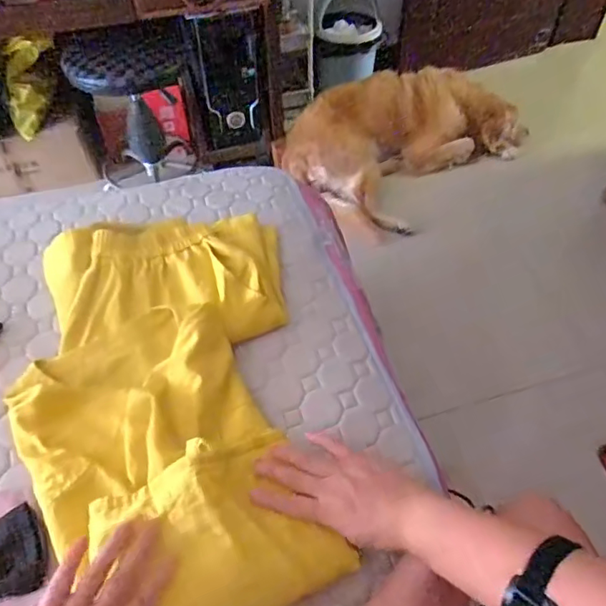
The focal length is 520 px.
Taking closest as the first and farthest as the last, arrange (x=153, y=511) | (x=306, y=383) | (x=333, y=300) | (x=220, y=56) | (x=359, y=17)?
(x=153, y=511) < (x=306, y=383) < (x=333, y=300) < (x=220, y=56) < (x=359, y=17)

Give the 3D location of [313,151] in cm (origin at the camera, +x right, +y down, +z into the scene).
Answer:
(3.2, -48.4, 164.5)

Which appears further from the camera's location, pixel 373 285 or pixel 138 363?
pixel 373 285

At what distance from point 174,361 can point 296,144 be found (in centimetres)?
121.0

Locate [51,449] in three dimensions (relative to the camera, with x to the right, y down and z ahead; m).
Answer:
(-0.276, 0.161, 0.565)

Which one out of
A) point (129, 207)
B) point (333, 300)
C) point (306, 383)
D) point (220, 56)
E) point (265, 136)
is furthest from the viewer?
point (265, 136)

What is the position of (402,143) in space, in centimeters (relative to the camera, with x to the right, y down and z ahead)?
(35.3, -56.6, 183.1)

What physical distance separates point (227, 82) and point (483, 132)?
879 mm

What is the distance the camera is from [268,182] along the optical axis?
0.880 m

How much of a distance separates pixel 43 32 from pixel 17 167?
41.5cm

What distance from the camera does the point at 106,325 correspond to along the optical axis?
0.661 m

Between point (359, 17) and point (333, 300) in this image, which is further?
point (359, 17)

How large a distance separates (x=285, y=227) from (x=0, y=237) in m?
0.437

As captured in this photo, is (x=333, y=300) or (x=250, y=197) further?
(x=250, y=197)

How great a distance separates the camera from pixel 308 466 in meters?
0.530

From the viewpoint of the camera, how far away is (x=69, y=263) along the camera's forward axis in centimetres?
71.0

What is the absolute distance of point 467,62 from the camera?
2071 millimetres

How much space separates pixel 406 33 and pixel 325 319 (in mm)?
1753

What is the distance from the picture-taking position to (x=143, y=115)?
5.163 feet

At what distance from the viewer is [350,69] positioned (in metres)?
2.036

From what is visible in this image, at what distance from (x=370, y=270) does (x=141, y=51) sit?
95.2cm

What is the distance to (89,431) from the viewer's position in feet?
1.954

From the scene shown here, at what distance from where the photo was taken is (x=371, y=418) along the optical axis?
616mm
